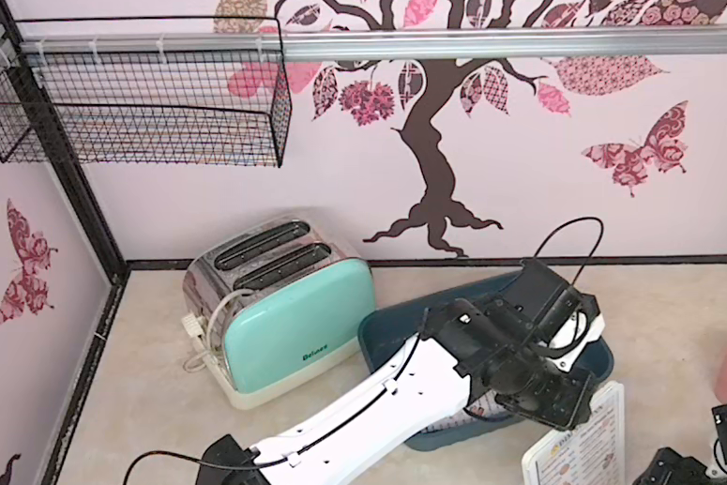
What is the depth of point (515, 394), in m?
0.67
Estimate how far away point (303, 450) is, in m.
0.51
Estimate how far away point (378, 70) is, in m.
1.00
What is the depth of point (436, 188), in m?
1.18
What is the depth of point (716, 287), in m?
1.25
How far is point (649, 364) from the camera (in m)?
1.10
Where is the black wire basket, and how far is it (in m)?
(225, 107), 0.815 m
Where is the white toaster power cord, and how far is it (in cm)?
(203, 359), 106.4 cm
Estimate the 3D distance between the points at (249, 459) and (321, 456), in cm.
5.2
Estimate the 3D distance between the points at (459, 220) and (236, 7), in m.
0.50
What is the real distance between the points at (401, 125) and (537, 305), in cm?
56.7
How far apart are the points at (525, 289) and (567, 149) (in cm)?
57.6
